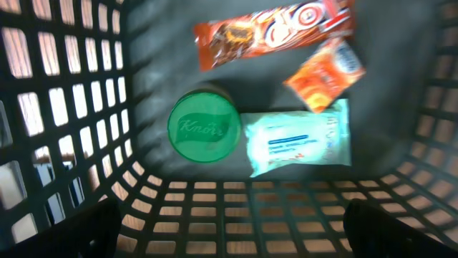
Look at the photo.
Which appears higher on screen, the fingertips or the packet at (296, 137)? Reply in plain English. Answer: In the photo, the packet at (296, 137) appears higher than the fingertips.
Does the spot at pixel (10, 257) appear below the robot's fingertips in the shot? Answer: Yes.
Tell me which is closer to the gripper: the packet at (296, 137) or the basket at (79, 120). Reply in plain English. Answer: The nearer one: the basket.
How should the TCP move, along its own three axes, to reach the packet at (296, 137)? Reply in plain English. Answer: Move the gripper 7.9 cm to the right, 5.9 cm down and 17.5 cm forward.
